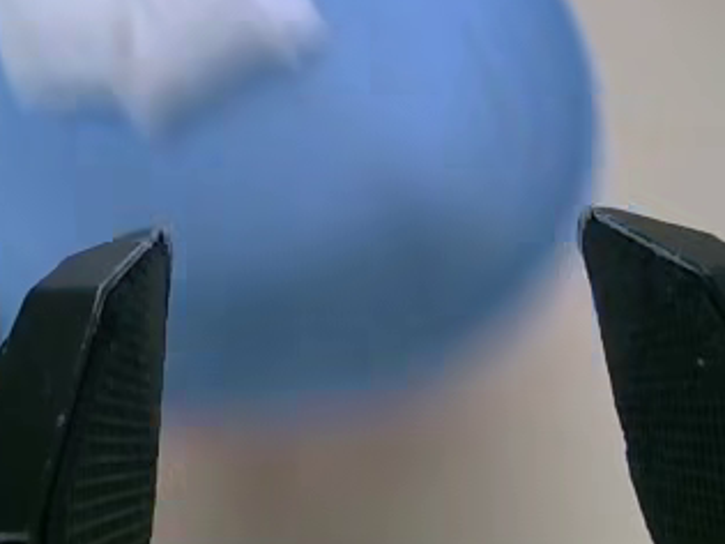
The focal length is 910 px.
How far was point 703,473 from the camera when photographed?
7.8 cm

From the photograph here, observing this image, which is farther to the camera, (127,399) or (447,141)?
(447,141)

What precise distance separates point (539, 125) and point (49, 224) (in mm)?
120

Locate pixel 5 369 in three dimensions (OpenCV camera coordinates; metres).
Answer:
(-0.027, 0.008, 0.069)

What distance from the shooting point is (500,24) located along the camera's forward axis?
24.2 centimetres

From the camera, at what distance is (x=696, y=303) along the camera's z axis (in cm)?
7.8

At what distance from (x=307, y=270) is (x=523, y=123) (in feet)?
0.242

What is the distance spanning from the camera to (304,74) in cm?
21.9

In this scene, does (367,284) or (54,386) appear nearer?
(54,386)

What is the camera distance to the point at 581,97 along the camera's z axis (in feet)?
0.742

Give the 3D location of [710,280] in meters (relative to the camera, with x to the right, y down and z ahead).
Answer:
(0.028, 0.001, 0.078)

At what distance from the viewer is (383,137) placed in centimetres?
21.8

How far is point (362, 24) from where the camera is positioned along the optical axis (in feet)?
0.769

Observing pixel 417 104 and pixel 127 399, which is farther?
pixel 417 104

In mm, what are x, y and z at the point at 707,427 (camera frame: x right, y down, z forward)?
(27, 12, 77)

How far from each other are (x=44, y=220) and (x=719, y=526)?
13.4 centimetres

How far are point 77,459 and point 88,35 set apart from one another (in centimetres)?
14.8

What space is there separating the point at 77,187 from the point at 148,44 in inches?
1.61

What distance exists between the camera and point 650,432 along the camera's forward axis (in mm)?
89

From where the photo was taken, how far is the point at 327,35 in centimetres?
22.8

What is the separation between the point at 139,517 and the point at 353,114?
150mm
